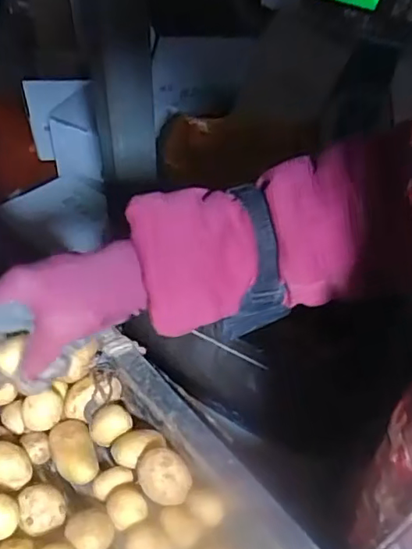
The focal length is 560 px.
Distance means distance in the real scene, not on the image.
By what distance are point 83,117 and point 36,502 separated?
1.288 meters

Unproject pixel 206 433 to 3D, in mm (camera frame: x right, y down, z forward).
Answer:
(0, 144, 487)

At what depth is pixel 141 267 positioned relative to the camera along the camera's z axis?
38.7 centimetres

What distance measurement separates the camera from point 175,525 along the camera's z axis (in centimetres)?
45.8

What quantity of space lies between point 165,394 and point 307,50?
4.606ft

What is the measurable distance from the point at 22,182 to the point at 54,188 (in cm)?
58.5

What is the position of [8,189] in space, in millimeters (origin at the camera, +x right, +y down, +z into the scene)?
(-743, -313, 2155)

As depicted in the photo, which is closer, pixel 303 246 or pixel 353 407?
pixel 303 246

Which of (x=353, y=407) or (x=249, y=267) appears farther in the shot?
(x=353, y=407)

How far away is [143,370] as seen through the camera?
0.542 meters

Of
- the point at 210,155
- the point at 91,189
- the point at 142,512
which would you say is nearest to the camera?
the point at 142,512

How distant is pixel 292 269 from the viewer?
0.406 metres

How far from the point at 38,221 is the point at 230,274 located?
1.178 m

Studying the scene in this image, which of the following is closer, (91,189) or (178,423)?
(178,423)

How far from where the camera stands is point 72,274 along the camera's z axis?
1.272 ft

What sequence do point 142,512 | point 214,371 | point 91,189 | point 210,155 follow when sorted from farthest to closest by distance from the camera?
point 91,189 → point 210,155 → point 214,371 → point 142,512

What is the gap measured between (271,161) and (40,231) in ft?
1.992

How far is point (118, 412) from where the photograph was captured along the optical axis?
0.526 m

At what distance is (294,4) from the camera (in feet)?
5.459

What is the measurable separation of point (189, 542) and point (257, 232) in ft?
0.877

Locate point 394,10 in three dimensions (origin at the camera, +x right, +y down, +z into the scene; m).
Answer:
(0.248, -0.342, 0.795)

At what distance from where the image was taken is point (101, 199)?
160.6 cm

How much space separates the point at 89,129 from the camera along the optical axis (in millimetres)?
1570
